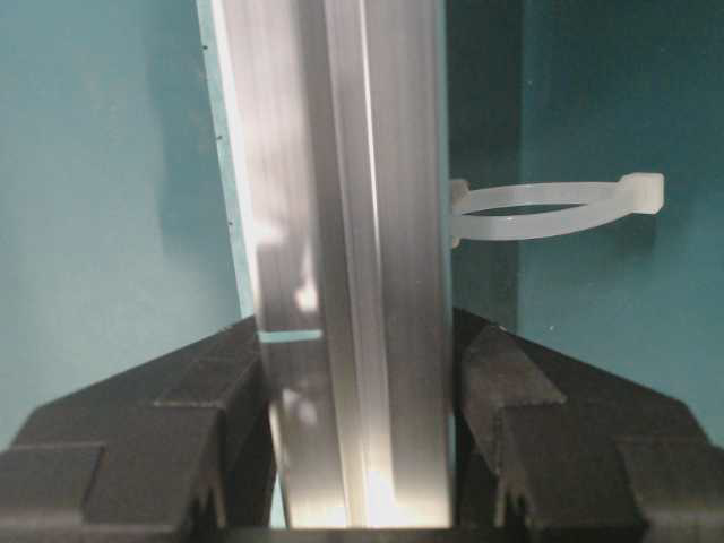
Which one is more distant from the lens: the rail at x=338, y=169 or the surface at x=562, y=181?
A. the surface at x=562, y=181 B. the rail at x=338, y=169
A
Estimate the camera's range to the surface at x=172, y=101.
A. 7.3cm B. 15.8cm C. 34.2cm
B
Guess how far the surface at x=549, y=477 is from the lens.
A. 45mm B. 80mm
B
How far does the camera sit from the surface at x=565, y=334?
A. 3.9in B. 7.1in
B
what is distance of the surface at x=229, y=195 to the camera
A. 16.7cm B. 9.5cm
A
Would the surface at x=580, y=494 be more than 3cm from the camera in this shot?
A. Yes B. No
A
